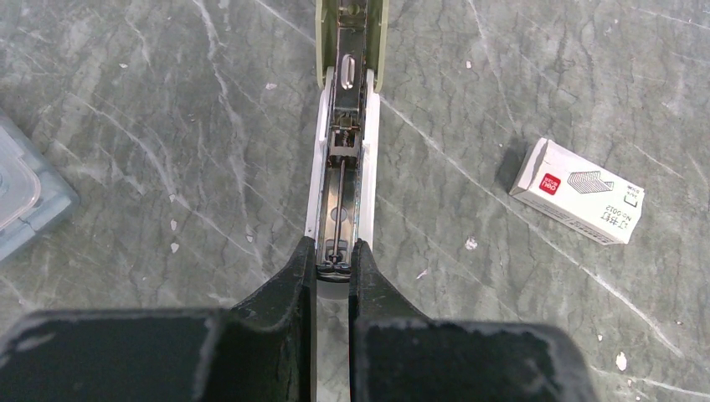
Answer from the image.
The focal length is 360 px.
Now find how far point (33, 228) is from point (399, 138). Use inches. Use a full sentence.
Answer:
Measured in 3D, the distance from point (399, 138) to point (33, 228) is 6.9 inches.
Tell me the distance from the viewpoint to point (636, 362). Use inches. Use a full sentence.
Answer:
Looking through the camera, point (636, 362) is about 7.1 inches away.
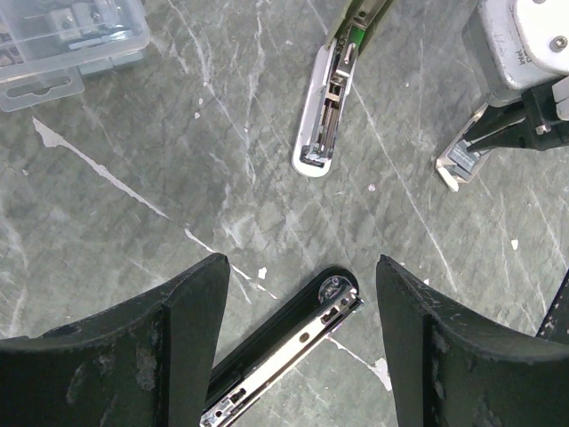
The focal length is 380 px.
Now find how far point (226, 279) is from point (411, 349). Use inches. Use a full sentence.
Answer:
Measured in 3D, the distance from point (411, 349) to point (226, 279) is 3.0 inches.
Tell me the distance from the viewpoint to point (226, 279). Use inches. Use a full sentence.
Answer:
Looking through the camera, point (226, 279) is about 5.8 inches away.
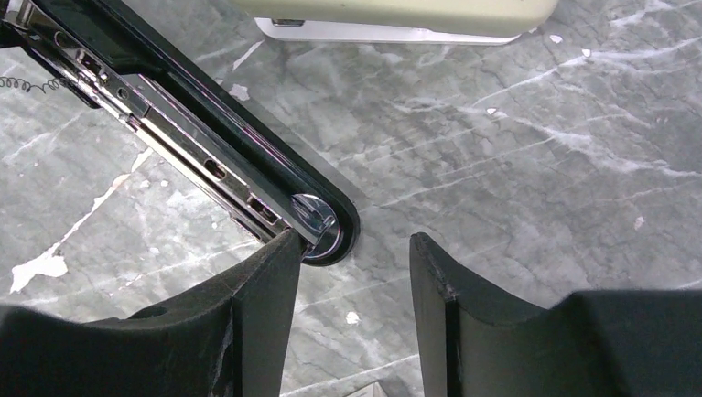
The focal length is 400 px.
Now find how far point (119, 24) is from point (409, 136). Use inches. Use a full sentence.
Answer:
Measured in 3D, the distance from point (409, 136) to point (119, 24) is 4.7 inches.
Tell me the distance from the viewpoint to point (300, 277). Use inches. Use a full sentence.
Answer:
Looking through the camera, point (300, 277) is about 7.2 inches away.
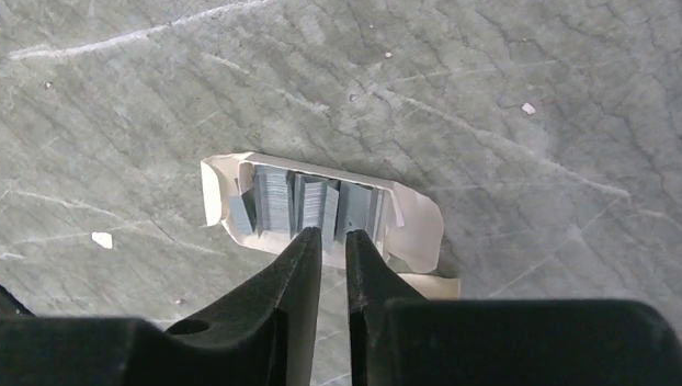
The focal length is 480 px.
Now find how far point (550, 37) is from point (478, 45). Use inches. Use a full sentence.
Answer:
Measured in 3D, the distance from point (478, 45) to point (550, 37) is 0.8 inches.
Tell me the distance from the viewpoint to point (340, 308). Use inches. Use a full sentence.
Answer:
Looking through the camera, point (340, 308) is about 8.1 inches away.
